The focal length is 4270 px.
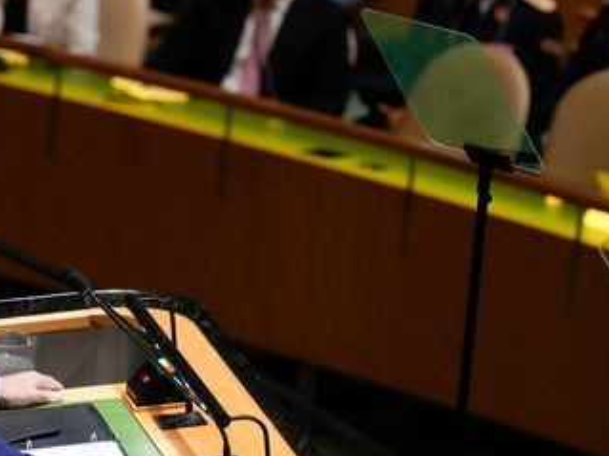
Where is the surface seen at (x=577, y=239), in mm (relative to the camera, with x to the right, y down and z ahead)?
(636, 27, 9956)

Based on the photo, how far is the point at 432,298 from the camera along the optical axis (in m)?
10.5

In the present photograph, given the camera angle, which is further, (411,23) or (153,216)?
(153,216)

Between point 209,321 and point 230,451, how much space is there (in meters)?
1.02

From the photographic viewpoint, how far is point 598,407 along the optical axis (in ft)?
32.6

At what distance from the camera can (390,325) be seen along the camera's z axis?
10.6 m

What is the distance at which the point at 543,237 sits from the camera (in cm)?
1006

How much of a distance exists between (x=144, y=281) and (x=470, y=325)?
558cm

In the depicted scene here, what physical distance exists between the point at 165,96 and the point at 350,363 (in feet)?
3.97

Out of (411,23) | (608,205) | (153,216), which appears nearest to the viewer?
(411,23)

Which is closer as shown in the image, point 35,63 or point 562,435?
point 562,435

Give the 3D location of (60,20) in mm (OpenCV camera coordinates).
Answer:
(-744, -634, 13017)

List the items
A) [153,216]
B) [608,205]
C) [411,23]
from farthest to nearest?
[153,216] → [608,205] → [411,23]

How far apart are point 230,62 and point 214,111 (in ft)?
4.57

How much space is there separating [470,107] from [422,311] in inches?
180

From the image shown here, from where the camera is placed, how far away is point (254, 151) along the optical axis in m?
10.9

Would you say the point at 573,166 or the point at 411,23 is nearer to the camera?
the point at 411,23

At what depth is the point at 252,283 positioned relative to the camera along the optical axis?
434 inches

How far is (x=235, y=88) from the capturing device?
1265 cm

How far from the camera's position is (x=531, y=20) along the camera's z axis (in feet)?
43.8

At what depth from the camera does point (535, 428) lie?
10.2 m

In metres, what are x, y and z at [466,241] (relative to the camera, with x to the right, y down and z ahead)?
(0.39, 0.03, 10.33)

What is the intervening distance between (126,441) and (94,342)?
2.30 ft
